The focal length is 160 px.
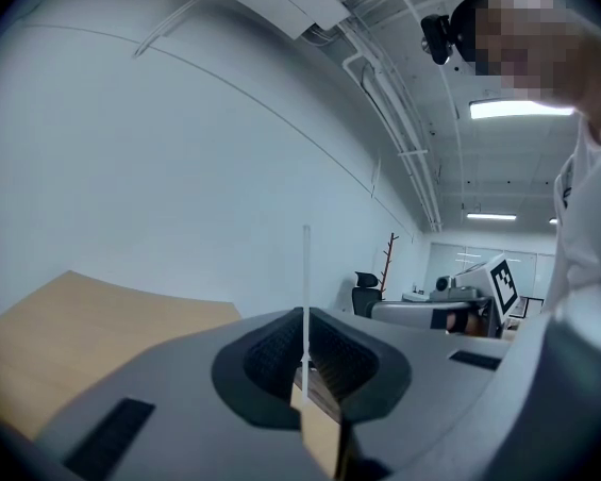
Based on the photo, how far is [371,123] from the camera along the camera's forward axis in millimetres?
1738

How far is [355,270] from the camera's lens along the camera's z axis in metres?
1.811

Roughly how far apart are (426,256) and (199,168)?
17.799ft

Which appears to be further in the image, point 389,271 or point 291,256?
point 389,271

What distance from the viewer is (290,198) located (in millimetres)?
1124

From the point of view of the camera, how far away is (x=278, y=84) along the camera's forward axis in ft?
2.923

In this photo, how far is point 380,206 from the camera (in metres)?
2.036

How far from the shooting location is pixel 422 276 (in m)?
4.037

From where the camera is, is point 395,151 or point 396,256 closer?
point 395,151

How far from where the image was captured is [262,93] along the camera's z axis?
837 millimetres

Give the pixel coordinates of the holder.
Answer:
[304, 276]

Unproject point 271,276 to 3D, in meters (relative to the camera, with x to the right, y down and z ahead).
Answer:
(-0.202, 0.252, 1.115)

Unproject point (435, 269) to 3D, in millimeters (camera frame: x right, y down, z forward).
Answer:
(3895, 910, 3833)

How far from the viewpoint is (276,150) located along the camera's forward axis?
98.9 centimetres

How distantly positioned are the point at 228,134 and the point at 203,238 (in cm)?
61.8

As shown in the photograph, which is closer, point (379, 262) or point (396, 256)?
point (379, 262)

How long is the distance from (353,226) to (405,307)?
63.55 inches

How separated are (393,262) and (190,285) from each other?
113.64 inches
